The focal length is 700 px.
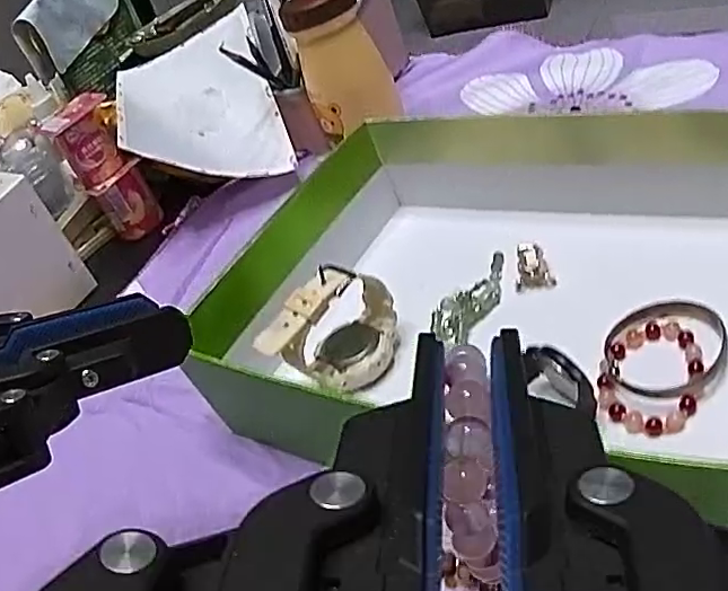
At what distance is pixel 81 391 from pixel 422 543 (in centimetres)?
13.7

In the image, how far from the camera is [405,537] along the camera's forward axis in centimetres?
8.0

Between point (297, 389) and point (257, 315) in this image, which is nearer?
point (297, 389)

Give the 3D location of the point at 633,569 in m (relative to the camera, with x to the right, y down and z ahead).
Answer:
(0.027, 0.030, 0.066)

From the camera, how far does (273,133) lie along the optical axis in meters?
0.568

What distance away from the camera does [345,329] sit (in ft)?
1.274

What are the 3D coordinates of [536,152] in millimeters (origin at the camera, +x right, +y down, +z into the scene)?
(100, -82, 387)

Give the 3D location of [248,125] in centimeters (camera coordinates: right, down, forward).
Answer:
(-10.1, -14.2, 57.9)

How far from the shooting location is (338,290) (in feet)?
1.146

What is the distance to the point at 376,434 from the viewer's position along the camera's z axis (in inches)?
3.92

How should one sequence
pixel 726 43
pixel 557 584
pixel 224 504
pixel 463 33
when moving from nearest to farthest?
1. pixel 557 584
2. pixel 224 504
3. pixel 726 43
4. pixel 463 33

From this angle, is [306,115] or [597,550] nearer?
[597,550]

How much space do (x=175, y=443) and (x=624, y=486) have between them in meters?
0.355

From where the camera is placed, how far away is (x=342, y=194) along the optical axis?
1.439 feet

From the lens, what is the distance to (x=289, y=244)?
407 mm

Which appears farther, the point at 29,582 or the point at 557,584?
the point at 29,582

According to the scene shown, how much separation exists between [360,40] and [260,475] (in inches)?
13.16

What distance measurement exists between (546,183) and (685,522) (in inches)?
13.80

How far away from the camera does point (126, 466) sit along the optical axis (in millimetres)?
397

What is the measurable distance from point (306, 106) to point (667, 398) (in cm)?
39.6

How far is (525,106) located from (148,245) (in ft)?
1.140

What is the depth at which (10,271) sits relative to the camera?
51.7 cm

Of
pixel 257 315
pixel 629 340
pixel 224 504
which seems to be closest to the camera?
pixel 629 340
